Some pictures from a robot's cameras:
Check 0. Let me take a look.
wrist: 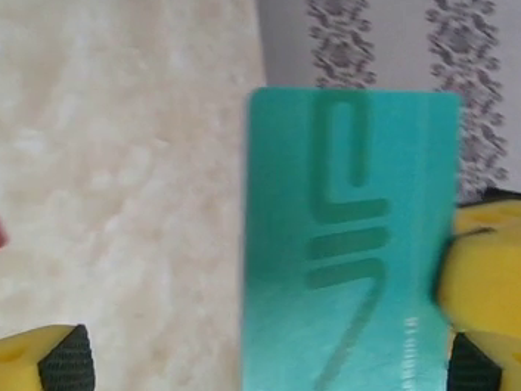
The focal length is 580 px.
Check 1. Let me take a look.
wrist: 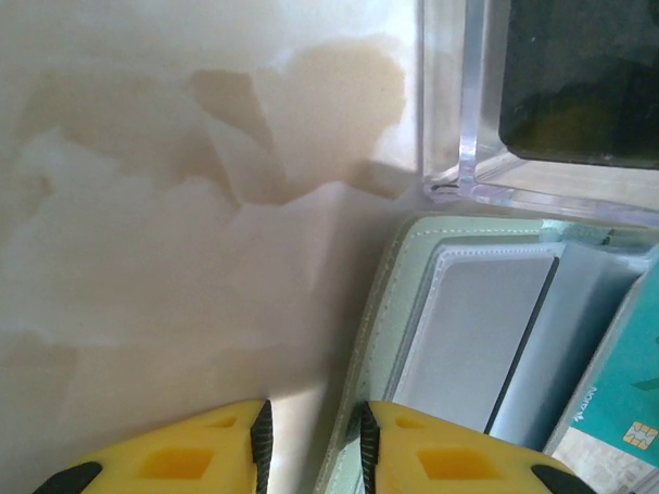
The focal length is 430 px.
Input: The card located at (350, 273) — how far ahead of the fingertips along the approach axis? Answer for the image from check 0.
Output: about 2.3 cm
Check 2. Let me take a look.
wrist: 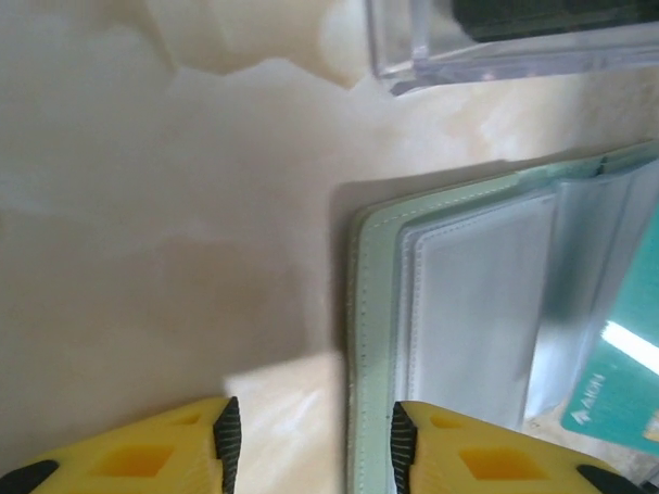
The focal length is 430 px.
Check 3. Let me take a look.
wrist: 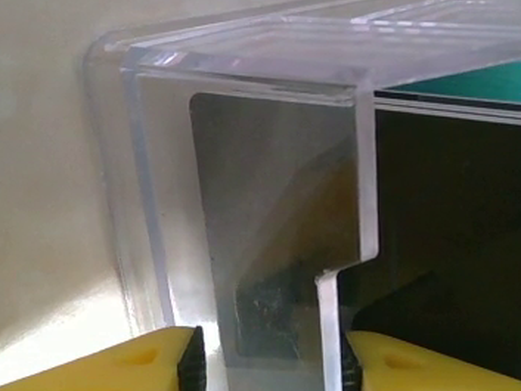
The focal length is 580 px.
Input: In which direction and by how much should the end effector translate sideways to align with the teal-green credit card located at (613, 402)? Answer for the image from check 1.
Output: right: 12.4 cm
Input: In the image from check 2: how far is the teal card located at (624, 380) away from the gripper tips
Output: about 9.8 cm
